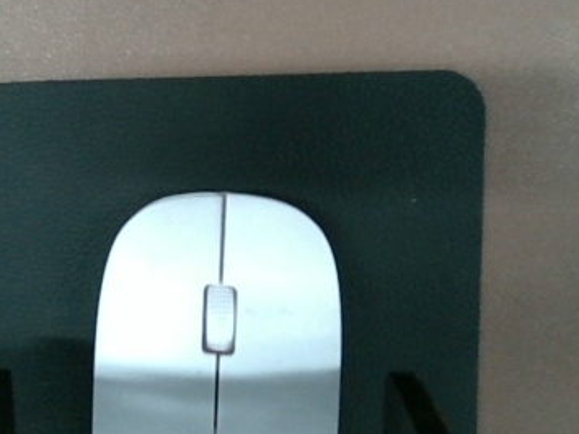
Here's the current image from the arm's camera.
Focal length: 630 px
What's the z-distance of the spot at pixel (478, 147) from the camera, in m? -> 0.165 meters
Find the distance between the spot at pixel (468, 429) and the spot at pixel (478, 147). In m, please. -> 0.077 meters
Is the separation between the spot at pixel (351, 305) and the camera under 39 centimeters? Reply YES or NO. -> YES
